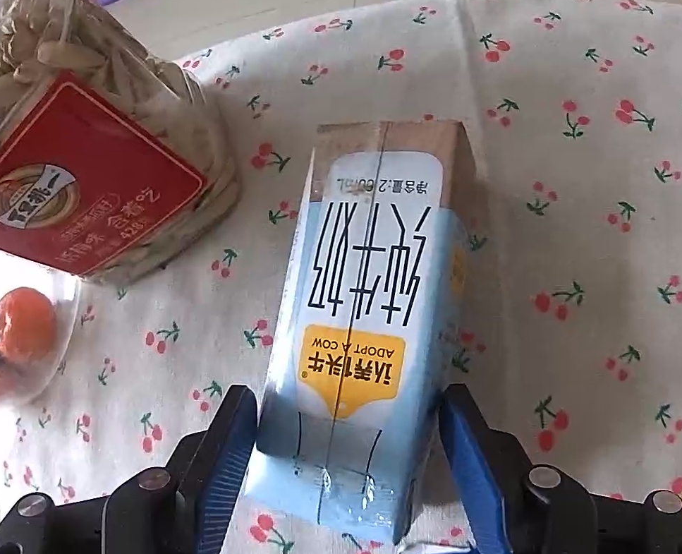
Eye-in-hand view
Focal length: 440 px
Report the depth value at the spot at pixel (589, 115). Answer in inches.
Around 5.7 in.
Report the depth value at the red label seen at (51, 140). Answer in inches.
Around 3.7 in.
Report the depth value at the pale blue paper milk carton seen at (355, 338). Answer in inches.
Around 4.2 in.
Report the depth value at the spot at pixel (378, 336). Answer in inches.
Around 4.1 in.
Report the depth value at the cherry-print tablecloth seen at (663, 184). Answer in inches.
Around 5.1 in.
